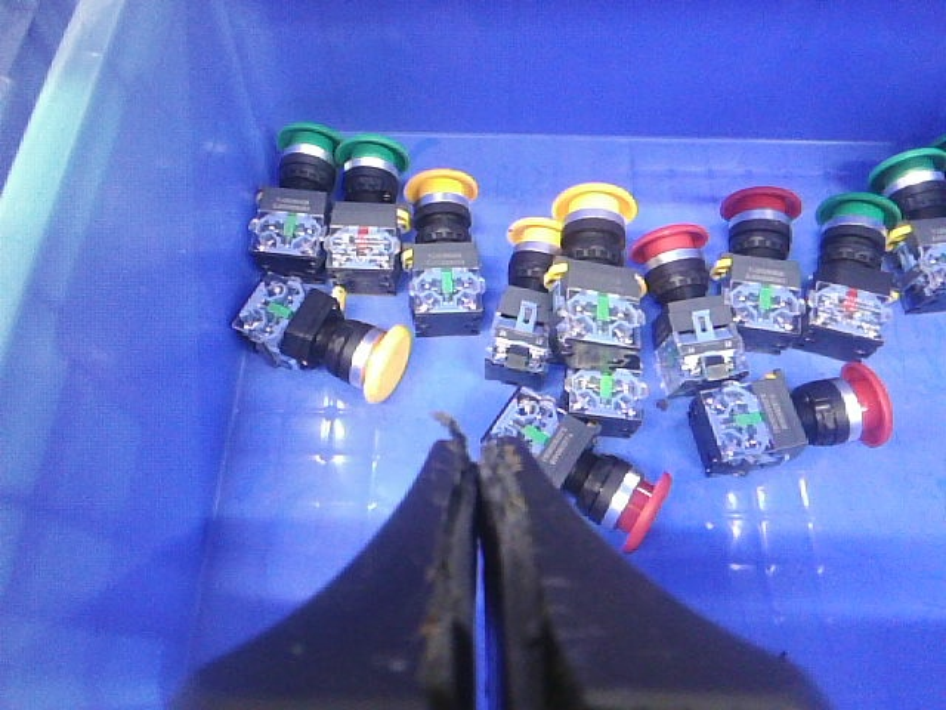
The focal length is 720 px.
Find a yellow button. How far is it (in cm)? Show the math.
Position in the image: (386, 366)
Endpoints: (373, 403), (399, 326)
Size in the image = sqrt((399 - 373)^2 + (403 - 326)^2) = 81 px
Real size ≈ 3.7 cm
Depth = focal length * real size / size in the image = 720 * 3.7 / 81 = 32.9 cm
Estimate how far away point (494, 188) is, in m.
0.40
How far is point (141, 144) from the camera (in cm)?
25.4
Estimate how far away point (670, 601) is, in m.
0.07
